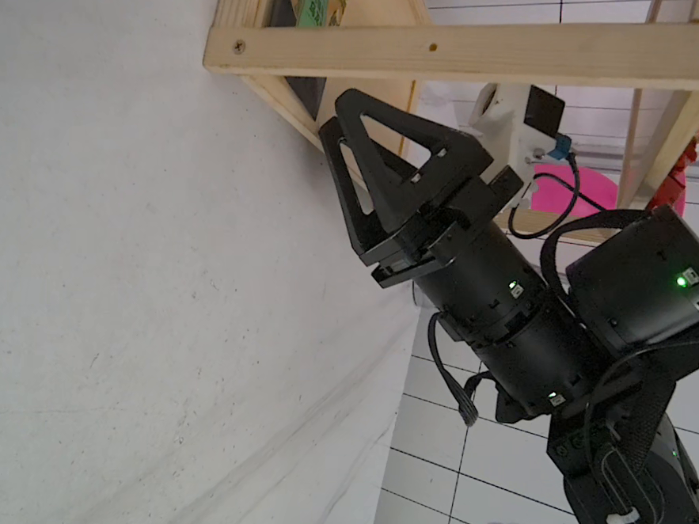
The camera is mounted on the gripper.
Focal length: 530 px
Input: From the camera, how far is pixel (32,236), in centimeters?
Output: Looks like 18.7 centimeters.
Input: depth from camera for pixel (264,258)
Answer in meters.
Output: Its depth is about 0.364 meters.
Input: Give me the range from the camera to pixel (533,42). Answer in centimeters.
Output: Pixel (533,42) sits about 20.9 centimeters away.
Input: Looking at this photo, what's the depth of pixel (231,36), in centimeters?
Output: It's roughly 25.7 centimeters from the lens.
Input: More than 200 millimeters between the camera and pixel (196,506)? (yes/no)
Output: yes
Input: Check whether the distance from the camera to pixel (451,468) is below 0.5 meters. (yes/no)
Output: no
